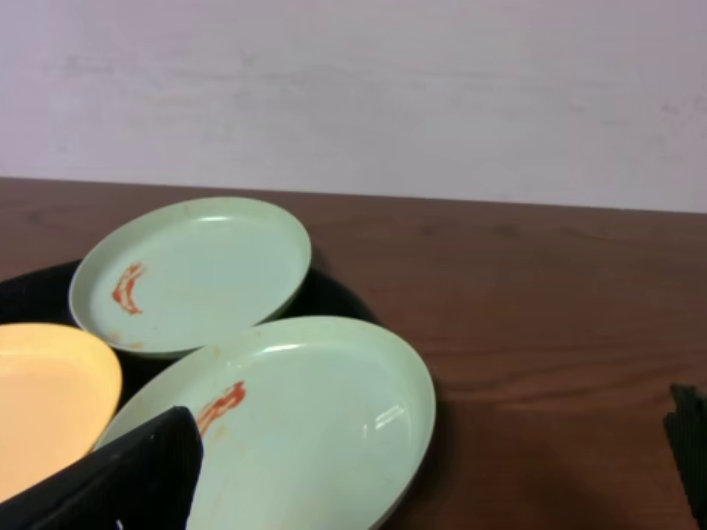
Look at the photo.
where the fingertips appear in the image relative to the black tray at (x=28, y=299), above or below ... below
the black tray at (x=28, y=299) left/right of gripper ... left
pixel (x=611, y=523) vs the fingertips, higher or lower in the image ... lower
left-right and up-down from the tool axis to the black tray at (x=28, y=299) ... left: 12.5 inches and down: 4.4 inches
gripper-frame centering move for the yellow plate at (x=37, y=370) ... left: 10.3 inches and down: 5.1 inches
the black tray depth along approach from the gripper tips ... 10.2 inches
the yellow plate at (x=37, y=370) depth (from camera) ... 12.7 inches
